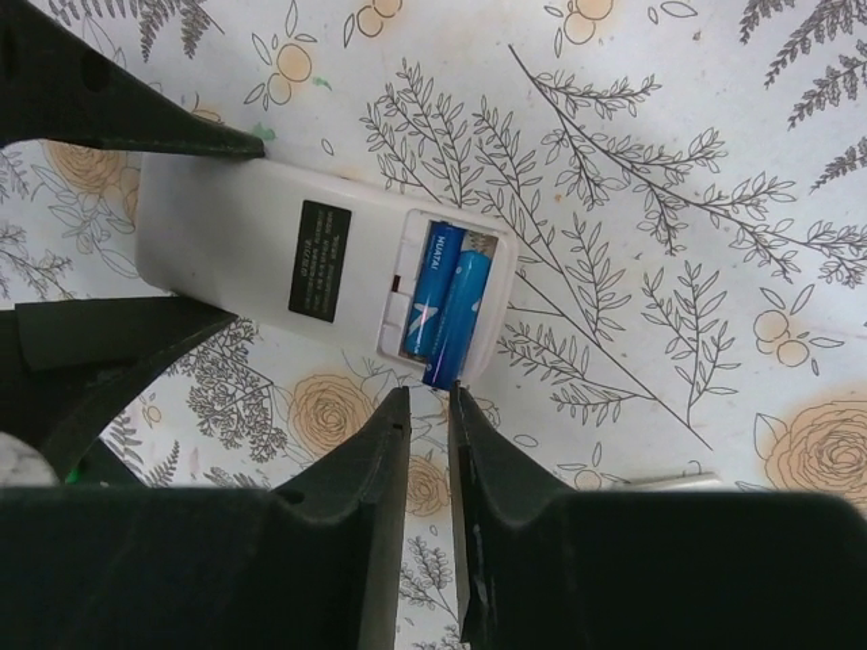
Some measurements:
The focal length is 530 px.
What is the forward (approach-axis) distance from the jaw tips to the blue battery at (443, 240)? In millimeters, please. around 42 mm
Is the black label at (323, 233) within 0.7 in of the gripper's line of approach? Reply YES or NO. NO
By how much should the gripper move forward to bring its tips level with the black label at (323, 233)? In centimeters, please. around 5.0 cm
